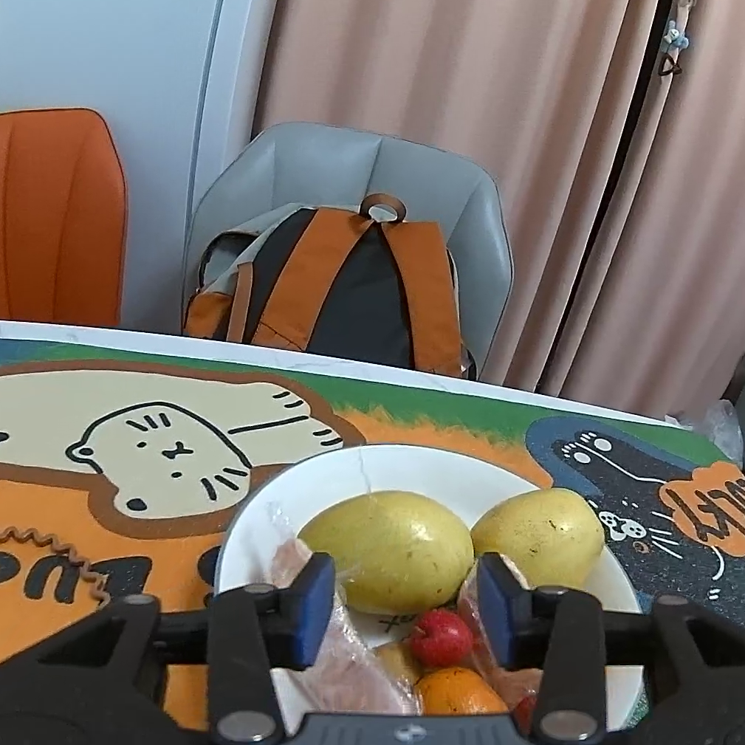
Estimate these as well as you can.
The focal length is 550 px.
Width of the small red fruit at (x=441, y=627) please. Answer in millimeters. 27 millimeters
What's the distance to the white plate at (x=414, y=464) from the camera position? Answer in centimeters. 31.8 centimeters
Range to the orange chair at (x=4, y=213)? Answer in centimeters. 70.5 centimeters
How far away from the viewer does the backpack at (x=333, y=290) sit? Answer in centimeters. 66.9 centimeters
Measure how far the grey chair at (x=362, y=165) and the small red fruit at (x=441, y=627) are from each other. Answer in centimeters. 75.0 centimeters
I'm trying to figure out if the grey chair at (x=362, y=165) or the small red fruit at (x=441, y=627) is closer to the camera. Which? The small red fruit
